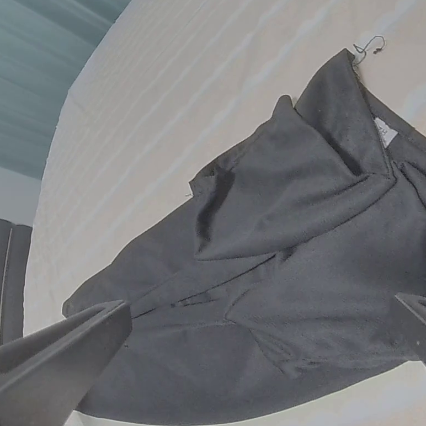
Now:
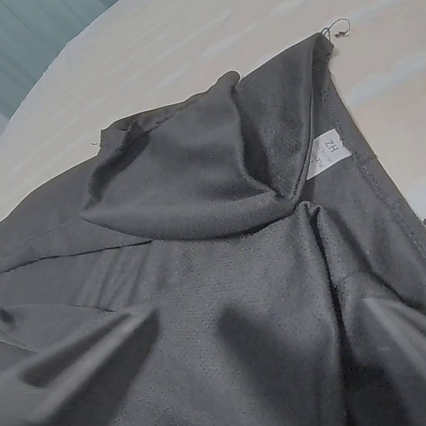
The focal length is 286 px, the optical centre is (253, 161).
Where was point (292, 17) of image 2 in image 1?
[322, 36]
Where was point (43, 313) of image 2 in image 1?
[195, 351]
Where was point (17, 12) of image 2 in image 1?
[9, 76]
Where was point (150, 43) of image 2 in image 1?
[177, 80]
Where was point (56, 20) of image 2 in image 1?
[48, 71]
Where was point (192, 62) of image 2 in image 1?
[238, 95]
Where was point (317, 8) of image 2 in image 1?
[342, 22]
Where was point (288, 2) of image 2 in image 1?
[310, 19]
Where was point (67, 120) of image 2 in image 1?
[119, 172]
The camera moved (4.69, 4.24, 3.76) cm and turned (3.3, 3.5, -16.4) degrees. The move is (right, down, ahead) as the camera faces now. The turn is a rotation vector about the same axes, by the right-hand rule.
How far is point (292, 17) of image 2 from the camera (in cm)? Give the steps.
Same point in image 1: (322, 36)
Lens distortion: too large to triangulate
Depth: about 24.0 cm
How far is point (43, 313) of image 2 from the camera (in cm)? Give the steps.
Same point in image 1: (195, 351)
Lens distortion: too large to triangulate
Depth: about 16.8 cm
